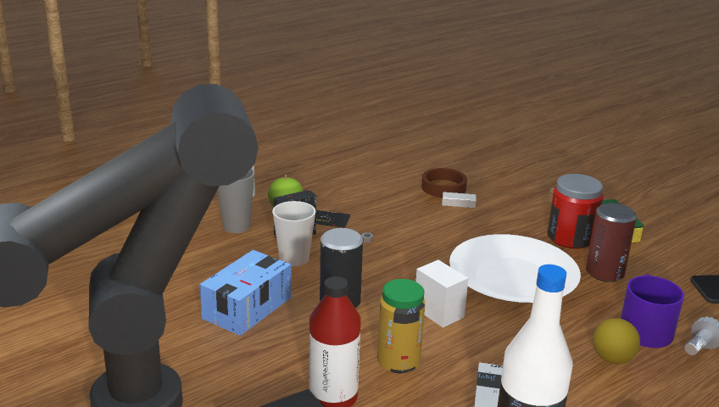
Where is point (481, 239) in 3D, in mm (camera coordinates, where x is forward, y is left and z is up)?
(1535, -218, -65)

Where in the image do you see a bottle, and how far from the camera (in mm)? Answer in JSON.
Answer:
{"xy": [334, 347], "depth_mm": 1102}

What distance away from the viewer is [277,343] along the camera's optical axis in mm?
1279

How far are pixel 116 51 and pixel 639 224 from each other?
1.61 metres

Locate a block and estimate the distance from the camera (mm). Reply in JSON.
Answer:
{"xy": [443, 292], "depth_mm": 1306}

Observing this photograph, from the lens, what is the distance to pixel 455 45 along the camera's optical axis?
2.67m

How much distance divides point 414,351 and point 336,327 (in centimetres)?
16.6

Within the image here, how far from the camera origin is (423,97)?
7.369 feet

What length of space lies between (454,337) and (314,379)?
0.879 ft

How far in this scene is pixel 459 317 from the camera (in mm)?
1347

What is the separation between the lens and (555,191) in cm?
155.0

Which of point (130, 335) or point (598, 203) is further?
point (598, 203)

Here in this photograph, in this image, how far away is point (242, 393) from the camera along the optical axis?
1.18m

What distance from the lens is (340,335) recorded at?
3.591ft

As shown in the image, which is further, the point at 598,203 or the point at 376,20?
the point at 376,20

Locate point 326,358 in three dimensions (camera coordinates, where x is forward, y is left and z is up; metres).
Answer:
(1.112, 0.042, -0.201)

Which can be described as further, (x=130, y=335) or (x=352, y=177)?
(x=352, y=177)

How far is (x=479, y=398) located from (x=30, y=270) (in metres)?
0.60

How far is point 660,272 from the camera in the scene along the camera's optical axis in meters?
1.50
